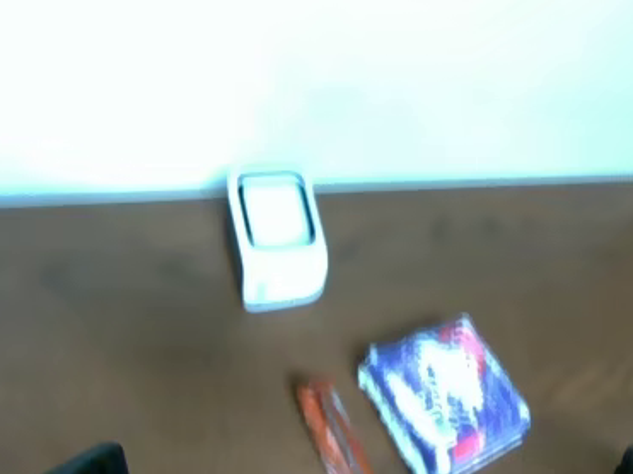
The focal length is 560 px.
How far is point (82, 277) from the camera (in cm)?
53.7
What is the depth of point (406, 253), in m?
0.684
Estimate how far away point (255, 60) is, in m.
0.529
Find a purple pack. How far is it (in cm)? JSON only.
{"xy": [441, 391], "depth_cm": 51.2}
